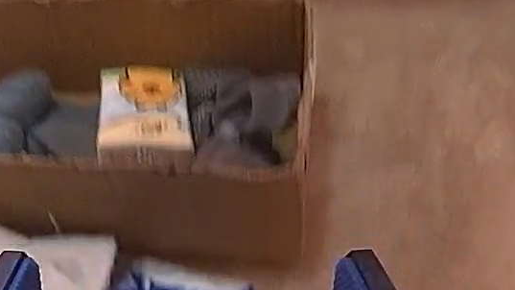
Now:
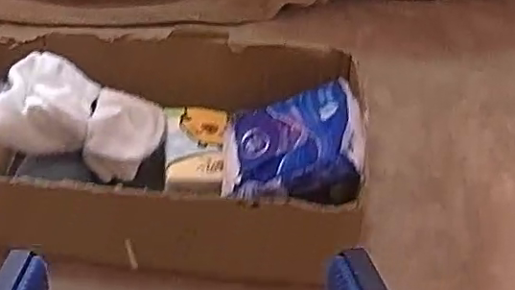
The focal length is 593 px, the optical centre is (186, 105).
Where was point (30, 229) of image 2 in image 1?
out of view
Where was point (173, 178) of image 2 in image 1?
[105, 143]
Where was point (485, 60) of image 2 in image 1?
[475, 6]
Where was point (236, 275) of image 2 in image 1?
[173, 250]
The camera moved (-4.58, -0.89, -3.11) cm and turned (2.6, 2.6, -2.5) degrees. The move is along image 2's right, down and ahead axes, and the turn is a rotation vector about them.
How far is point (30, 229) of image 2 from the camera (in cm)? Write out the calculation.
Same point in image 1: out of view, so can't triangulate
Depth by eye ~ 29.5 cm
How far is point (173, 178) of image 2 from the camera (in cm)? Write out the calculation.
Same point in image 1: (105, 143)
Lens distortion: small
Corrected for the turn = (105, 143) rotated by (-2.6, -2.6, 2.5) degrees = (75, 166)
Parallax in x = 75 - 173 = -98 px
Pixels from centre = 75 - 186 = -111 px
Depth = (focal length * move right - pixels from centre * move ahead) / parallax = (593 * (-4.58) - (-111) * (-3.11)) / (-98) = (-2715.94 - 345.21) / (-98) = -3061.15 / (-98) = 31.2 cm
